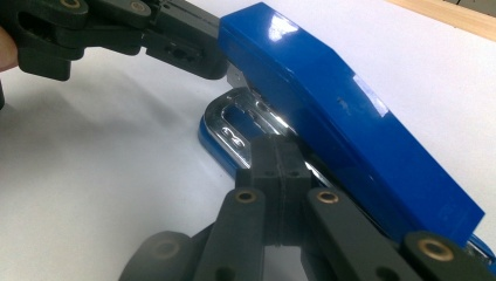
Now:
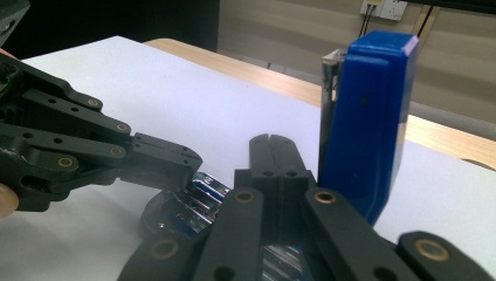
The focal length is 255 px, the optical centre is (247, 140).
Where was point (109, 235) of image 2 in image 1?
[166, 136]
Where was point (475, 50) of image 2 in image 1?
out of view
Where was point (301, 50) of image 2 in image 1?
out of view
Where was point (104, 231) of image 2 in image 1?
[161, 130]
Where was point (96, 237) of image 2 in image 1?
[153, 135]
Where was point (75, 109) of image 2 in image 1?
out of view
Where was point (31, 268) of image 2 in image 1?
[89, 154]
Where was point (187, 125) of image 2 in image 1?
hidden
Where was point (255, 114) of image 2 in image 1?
[345, 21]
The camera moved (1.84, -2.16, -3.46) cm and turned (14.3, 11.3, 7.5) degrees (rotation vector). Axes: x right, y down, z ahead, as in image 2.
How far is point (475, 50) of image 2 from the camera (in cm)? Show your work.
In image 1: out of view, so can't triangulate
Depth by eye ~ 103.0 cm
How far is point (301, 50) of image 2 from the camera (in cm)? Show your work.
In image 1: out of view, so can't triangulate
Depth by eye ~ 133.7 cm
